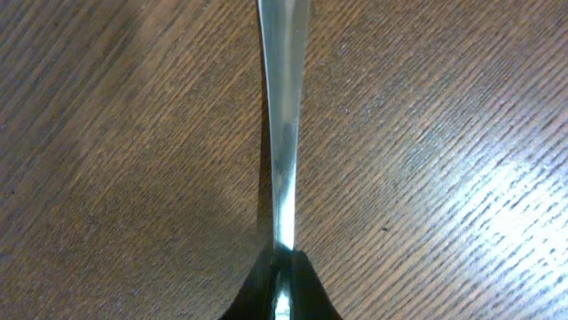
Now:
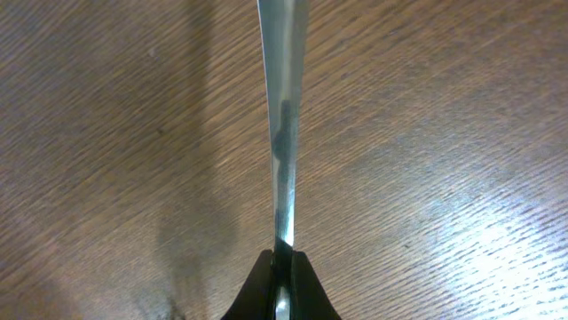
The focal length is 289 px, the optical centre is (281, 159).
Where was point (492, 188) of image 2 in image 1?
[484, 102]
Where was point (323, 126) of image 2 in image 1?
[203, 82]
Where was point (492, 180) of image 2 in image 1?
[480, 90]
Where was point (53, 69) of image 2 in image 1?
out of view
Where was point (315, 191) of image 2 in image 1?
[222, 184]
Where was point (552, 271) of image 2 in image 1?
out of view
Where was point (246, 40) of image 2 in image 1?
out of view
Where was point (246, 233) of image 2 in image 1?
[142, 276]
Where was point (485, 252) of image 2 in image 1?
[507, 205]
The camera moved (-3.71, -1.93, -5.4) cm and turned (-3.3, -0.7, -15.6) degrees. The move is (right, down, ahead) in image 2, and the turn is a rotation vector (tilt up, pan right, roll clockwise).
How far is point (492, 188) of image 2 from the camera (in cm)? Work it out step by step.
Same point in image 1: (484, 102)
Lens distortion: small
With the camera's turn undone = (484, 102) rotated by (3.3, 0.7, 15.6) degrees = (501, 143)
Disparity in y = 143 − 188 = -45 px
Pixels from centre = 143 − 159 = -16 px
Depth = (focal length × move down − pixels from centre × move ahead) / disparity = (289 × (-1.93) − (-16) × (-5.4)) / (-45) = (-557.77 − 86.4) / (-45) = -644.17 / (-45) = 14.3 cm
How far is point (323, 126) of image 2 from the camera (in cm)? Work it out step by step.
Same point in image 1: (203, 82)
Lens distortion: small
With the camera's turn undone = (203, 82) rotated by (3.3, 0.7, 15.6) degrees = (231, 46)
Disparity in x = 231 − 323 = -92 px
Pixels from centre = 231 − 281 = -50 px
Depth = (focal length × move right − pixels from centre × move ahead) / disparity = (289 × (-3.71) − (-50) × (-5.4)) / (-92) = (-1072.19 − 270) / (-92) = -1342.19 / (-92) = 14.6 cm
